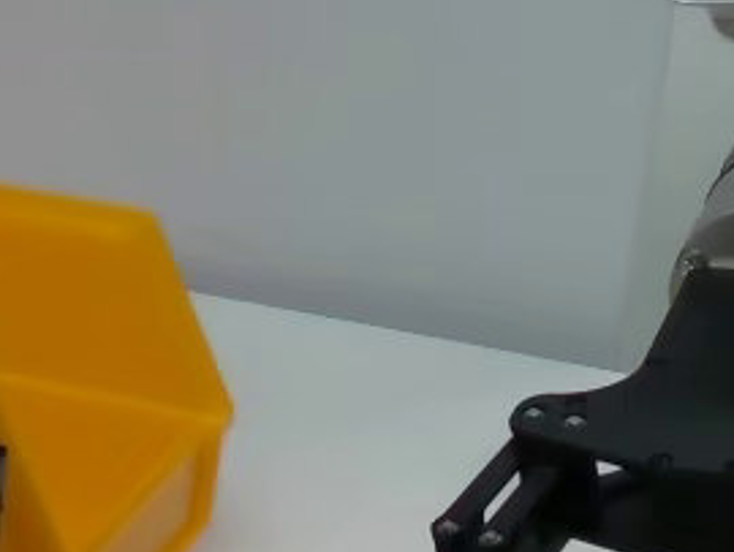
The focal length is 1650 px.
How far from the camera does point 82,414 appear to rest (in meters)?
0.530

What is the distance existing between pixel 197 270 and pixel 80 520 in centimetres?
38.5

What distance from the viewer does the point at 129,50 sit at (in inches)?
34.38

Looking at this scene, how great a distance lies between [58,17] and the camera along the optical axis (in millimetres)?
874

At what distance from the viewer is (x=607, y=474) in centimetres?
38.6

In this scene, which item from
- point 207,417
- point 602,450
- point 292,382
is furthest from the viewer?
point 292,382

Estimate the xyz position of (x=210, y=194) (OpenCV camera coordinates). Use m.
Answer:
(-0.084, -0.044, 0.886)

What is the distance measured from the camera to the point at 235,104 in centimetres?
87.3

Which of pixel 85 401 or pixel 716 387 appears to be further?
pixel 85 401

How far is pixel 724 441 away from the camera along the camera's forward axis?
37.4 cm

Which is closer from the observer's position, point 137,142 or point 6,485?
point 6,485

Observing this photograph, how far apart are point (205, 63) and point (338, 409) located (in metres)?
0.233

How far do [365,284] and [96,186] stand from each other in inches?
6.12

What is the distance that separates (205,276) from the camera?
35.31 inches

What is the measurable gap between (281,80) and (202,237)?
0.319ft

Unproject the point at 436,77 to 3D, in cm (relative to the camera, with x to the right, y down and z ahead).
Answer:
(3.6, -10.3, 85.5)

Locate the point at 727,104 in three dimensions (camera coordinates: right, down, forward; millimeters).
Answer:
(577, -275, 2658)

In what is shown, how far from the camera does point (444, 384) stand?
779mm

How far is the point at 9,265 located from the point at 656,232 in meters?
2.279

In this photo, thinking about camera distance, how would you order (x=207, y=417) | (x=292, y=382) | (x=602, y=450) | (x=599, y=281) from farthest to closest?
(x=599, y=281), (x=292, y=382), (x=207, y=417), (x=602, y=450)

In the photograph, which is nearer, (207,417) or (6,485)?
(6,485)

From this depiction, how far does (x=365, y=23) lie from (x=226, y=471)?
0.976ft

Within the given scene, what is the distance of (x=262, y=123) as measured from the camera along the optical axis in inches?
34.38
